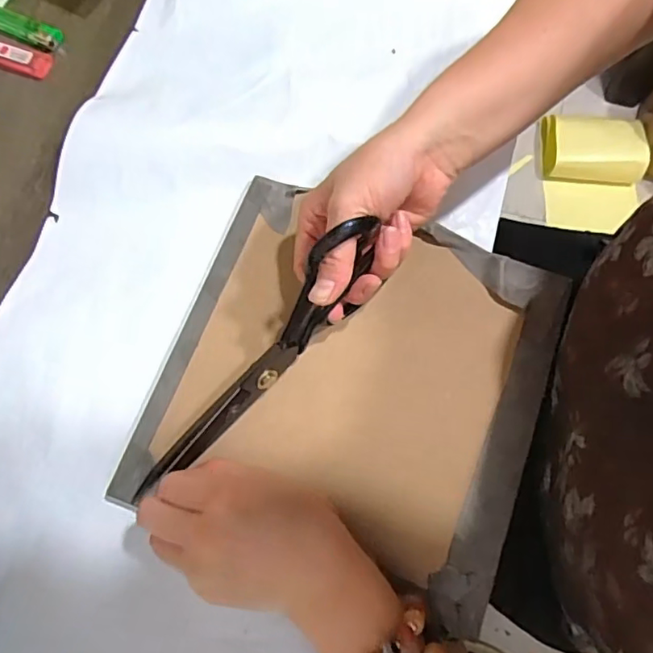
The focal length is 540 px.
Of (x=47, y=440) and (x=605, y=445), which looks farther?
(x=47, y=440)

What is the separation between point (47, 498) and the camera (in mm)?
382

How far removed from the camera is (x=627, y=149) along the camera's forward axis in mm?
1207

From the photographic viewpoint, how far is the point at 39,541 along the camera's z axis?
0.37m

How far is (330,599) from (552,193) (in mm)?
1187

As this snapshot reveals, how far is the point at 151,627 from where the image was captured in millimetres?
360

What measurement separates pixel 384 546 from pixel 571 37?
1.133 ft

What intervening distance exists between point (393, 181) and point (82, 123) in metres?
0.28

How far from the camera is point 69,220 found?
1.421 ft

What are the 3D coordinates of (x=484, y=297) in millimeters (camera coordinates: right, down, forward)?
(119, -22, 404)

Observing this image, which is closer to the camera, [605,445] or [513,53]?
[605,445]

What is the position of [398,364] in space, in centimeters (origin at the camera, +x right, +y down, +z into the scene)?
(5.3, 2.8, 39.4)

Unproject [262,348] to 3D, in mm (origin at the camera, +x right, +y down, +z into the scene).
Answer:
(-46, 16, 397)

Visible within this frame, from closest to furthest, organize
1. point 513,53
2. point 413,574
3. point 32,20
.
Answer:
point 513,53
point 413,574
point 32,20

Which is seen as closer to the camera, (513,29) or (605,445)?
(605,445)

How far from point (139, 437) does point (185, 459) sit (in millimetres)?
43

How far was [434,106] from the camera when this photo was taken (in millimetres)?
328

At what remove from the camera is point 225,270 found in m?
0.42

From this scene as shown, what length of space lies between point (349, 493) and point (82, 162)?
32.9 centimetres

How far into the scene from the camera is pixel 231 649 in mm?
359

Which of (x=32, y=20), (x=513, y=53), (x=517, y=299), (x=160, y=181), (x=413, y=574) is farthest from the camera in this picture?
(x=32, y=20)

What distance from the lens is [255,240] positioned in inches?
16.67

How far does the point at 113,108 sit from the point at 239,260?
0.17 meters
